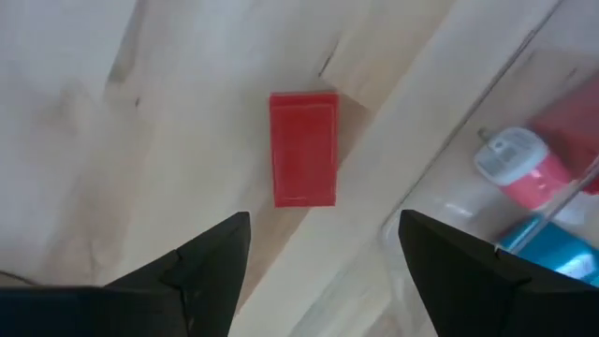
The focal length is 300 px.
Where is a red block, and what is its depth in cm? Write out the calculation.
Position in the image: (303, 148)
Endpoints: (304, 93), (304, 207)
Size in pixels = 207 - 93 = 114 px
Physical size ≈ 6.5 cm
Distance = focal length · physical size / size in pixels = 300 · 6.5 / 114 = 17.1 cm
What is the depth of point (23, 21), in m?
0.147
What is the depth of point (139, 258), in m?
0.206
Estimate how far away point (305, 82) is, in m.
0.166
